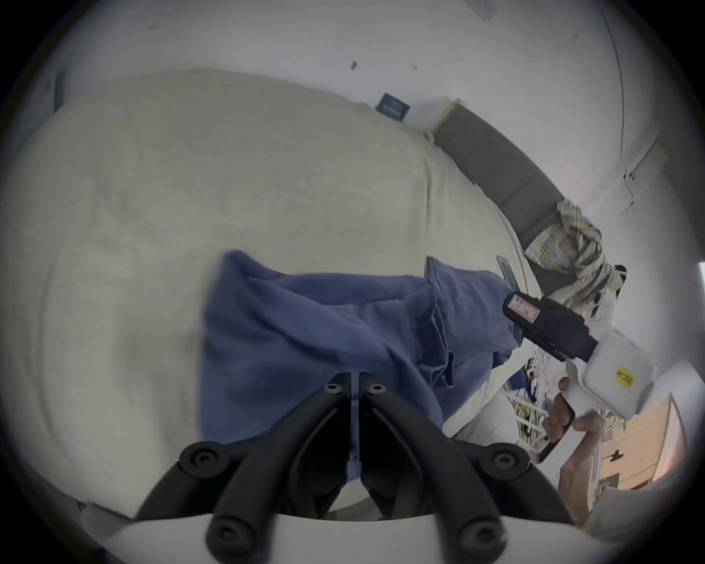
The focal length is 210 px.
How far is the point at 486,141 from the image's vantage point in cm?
69.8

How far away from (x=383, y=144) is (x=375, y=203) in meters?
0.31

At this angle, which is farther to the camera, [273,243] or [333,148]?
[333,148]

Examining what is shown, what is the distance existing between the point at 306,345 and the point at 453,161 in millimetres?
1037

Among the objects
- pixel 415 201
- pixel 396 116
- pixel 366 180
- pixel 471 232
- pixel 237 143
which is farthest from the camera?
pixel 396 116

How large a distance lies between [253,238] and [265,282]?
5.7cm

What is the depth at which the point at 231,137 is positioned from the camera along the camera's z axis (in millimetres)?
232

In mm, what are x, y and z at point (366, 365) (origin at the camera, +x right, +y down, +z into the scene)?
(11, 64, 152)

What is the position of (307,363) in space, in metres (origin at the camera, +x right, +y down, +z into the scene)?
(-0.033, 0.060, 0.144)

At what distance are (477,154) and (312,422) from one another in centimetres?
112.3

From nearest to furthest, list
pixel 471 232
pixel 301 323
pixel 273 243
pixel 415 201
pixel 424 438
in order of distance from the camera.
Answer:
1. pixel 424 438
2. pixel 301 323
3. pixel 273 243
4. pixel 415 201
5. pixel 471 232

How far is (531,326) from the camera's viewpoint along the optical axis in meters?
0.17

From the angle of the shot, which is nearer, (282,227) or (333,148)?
(282,227)

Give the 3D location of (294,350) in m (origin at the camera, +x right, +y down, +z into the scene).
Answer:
(-0.043, 0.050, 0.145)

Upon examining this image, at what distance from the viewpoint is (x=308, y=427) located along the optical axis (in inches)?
2.45

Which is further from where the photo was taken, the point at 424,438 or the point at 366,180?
the point at 366,180

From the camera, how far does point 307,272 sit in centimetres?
19.6

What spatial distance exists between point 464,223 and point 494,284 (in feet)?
0.75

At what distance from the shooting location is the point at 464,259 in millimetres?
372

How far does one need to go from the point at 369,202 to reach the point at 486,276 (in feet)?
0.74

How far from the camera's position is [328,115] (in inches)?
17.54

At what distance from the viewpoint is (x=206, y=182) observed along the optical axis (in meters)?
0.18

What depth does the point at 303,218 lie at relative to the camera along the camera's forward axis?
22.5cm
